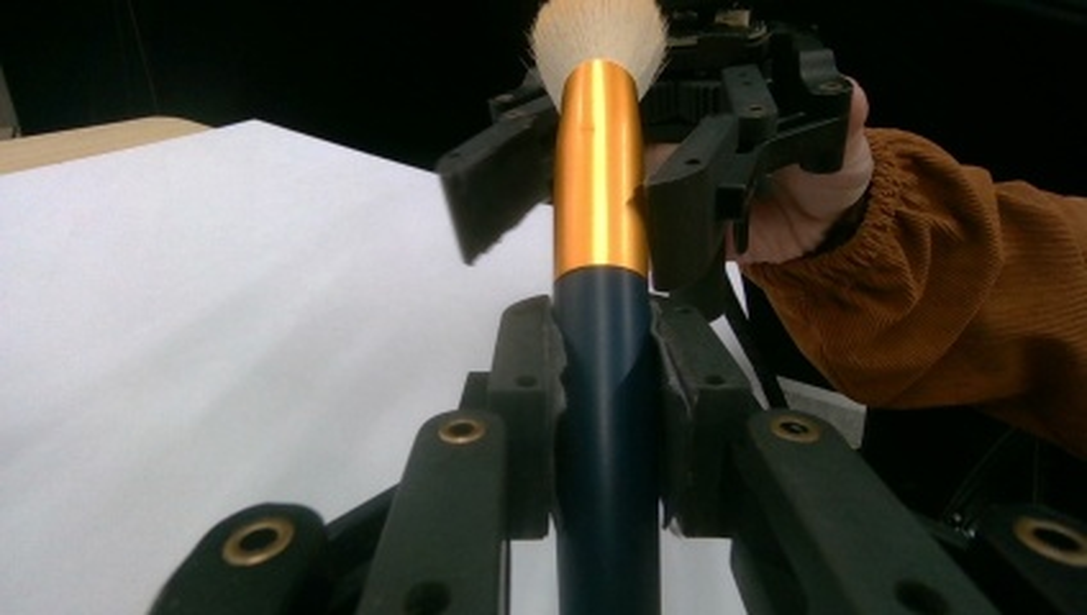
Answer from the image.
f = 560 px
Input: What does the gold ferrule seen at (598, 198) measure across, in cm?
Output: Around 1.4 centimeters across.
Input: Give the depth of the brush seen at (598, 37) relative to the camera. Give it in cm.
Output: 9.9 centimeters.
